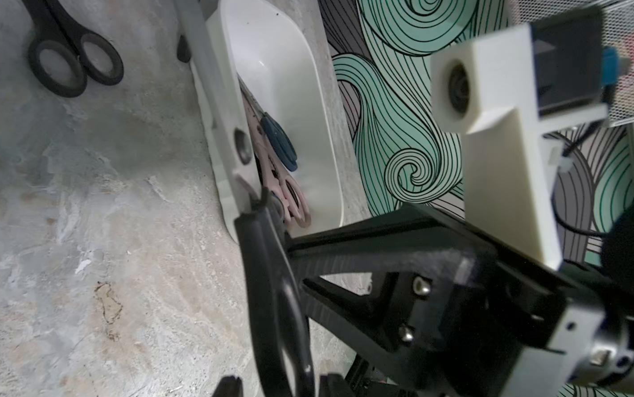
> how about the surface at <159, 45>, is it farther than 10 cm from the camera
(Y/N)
Y
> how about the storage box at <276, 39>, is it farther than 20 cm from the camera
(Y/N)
Y
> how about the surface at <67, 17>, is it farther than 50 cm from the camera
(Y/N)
N
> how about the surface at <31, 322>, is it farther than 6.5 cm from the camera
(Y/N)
Y
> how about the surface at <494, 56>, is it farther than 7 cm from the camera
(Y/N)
Y
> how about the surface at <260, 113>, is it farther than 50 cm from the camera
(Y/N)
N
